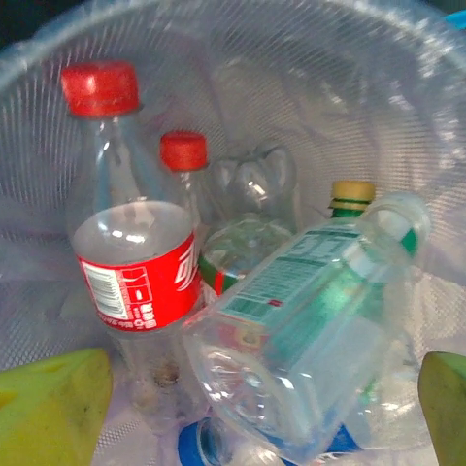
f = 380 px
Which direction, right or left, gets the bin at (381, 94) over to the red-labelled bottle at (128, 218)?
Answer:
left
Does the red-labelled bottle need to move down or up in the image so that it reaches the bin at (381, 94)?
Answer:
up
